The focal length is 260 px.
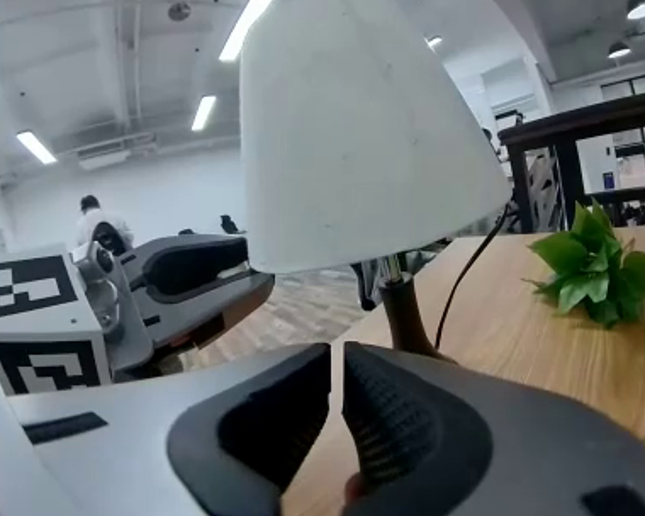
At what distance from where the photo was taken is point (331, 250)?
127 millimetres

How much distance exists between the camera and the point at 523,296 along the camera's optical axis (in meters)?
0.34

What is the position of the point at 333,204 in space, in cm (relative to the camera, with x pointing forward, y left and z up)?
(12.3, -0.5, 2.6)

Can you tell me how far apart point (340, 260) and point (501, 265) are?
0.48 meters

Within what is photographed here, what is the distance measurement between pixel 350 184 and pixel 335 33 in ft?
0.30

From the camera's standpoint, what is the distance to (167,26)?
7.463 feet

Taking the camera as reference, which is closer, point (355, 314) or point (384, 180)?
point (384, 180)

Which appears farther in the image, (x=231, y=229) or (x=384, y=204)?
(x=231, y=229)

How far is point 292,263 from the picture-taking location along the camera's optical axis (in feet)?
0.45

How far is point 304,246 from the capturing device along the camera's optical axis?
13.0 cm

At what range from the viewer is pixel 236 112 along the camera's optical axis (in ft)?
17.53

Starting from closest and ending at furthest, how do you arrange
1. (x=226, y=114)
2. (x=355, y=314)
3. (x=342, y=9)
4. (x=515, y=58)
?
(x=342, y=9)
(x=355, y=314)
(x=515, y=58)
(x=226, y=114)

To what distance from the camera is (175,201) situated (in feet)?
17.13

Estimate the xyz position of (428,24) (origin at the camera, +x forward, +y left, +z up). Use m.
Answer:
(3.379, -1.980, 4.310)

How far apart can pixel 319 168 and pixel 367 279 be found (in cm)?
109.7

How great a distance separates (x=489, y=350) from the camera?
0.921ft

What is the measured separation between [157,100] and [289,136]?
5859 millimetres

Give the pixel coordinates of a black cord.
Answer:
(484,243)

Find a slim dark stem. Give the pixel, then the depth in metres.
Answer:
(406, 314), 0.242 metres
